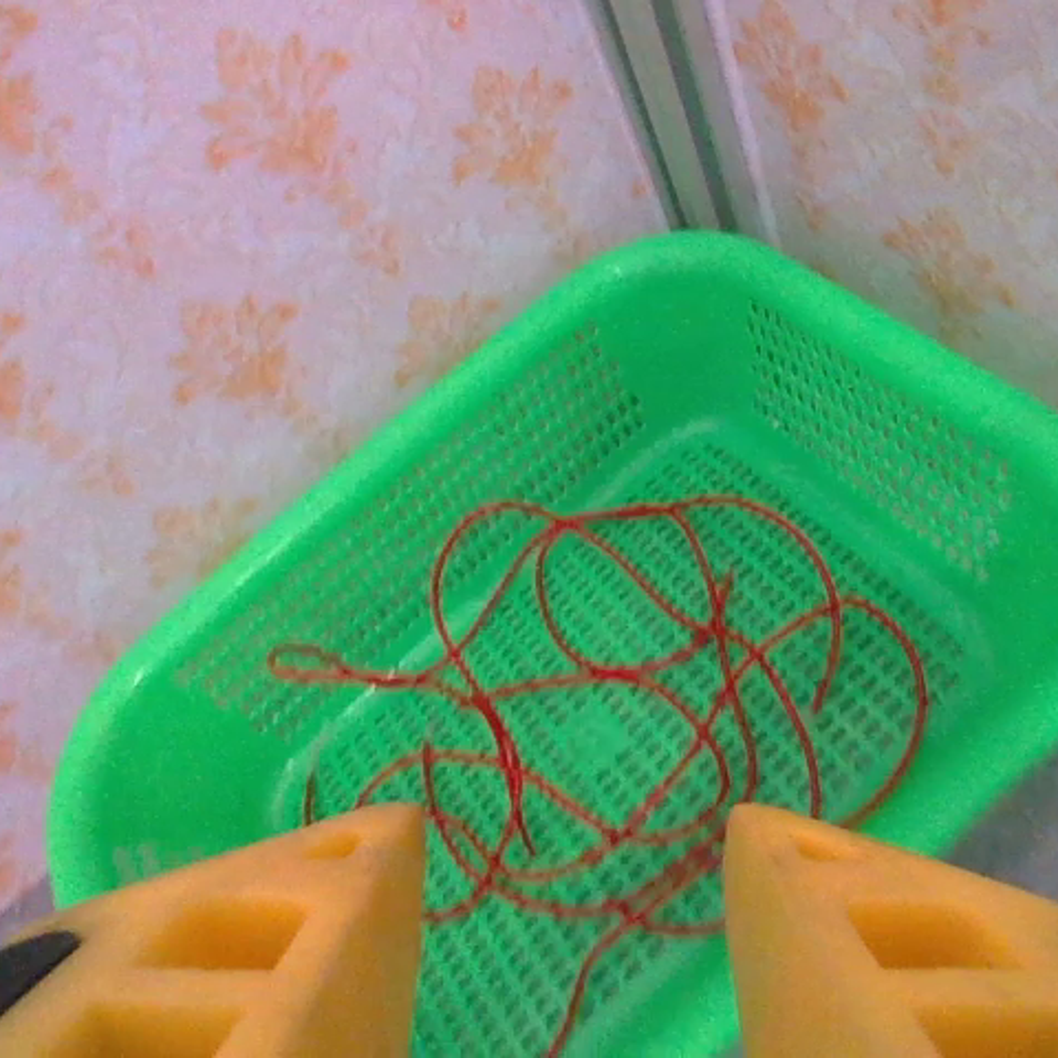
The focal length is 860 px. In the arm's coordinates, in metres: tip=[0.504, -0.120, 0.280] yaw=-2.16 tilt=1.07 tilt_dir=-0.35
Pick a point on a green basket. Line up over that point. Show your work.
Green basket: pixel (1052, 488)
Where the gripper would land: (866, 993)
Offset right in the picture ≈ 0.088 m
Offset up in the picture ≈ 0.127 m
Picture right, in the arm's axes = (cos(yaw), sin(yaw)) = (cos(-2.16), sin(-2.16)) = (-0.556, -0.831)
Picture up, in the arm's axes = (-sin(yaw), cos(yaw)) = (0.831, -0.556)
Move = offset right × picture right + offset up × picture up = 0.088 × (-0.556, -0.831) + 0.127 × (0.831, -0.556) = (0.057, -0.144) m
Goal = tip + move = (0.504, -0.120) + (0.057, -0.144) = (0.561, -0.264) m
Distance to move = √(0.057² + (-0.144)²) = 0.155 m
Lined up to begin with (within 0.02 m)? 0.155 ≥ 0.02, so no
